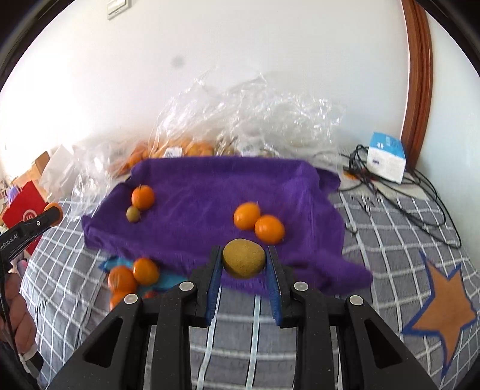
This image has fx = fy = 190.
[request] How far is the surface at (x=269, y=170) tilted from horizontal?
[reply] 58 deg.
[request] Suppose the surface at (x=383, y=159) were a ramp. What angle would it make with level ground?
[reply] 85 deg.
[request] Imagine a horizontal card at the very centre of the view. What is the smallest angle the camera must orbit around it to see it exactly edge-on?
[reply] 40 deg.
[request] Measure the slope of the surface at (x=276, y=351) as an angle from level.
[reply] 0 deg.
